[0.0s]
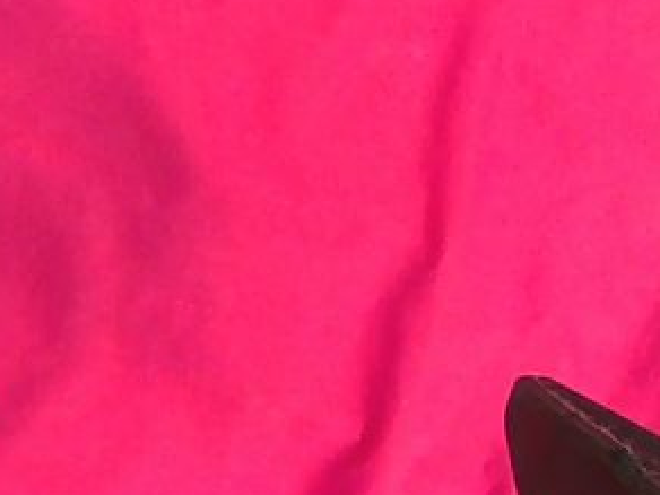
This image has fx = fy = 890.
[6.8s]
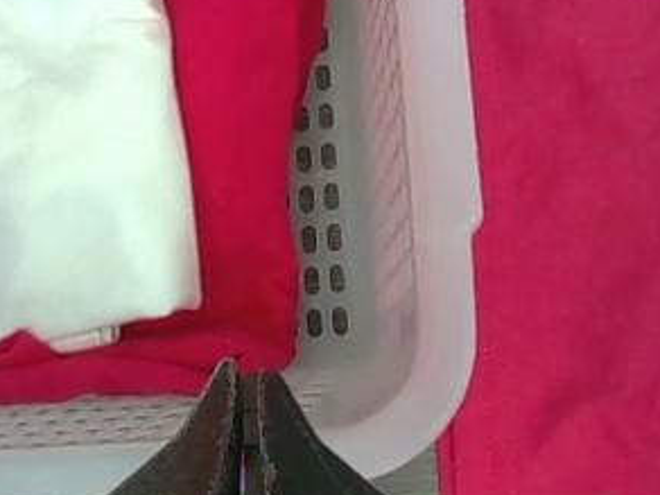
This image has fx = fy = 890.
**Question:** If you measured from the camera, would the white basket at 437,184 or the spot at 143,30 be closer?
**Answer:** white basket at 437,184

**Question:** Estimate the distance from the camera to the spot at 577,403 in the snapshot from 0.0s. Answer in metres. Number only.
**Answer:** 0.129

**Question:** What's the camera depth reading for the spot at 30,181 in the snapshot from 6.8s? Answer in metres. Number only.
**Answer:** 0.289

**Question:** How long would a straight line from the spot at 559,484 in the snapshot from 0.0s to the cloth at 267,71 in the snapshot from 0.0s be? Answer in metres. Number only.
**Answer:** 0.148

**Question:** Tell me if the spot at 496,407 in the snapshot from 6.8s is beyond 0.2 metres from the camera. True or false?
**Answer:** True.

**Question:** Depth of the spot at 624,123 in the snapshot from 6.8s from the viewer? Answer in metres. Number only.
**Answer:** 0.325

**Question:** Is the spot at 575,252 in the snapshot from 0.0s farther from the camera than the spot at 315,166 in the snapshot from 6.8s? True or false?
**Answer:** False.

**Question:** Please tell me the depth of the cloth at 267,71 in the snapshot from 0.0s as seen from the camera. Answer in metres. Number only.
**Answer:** 0.240

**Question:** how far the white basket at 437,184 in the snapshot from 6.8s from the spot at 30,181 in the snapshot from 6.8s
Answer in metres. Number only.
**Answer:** 0.140

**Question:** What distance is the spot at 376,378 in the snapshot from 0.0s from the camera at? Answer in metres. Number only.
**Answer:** 0.267

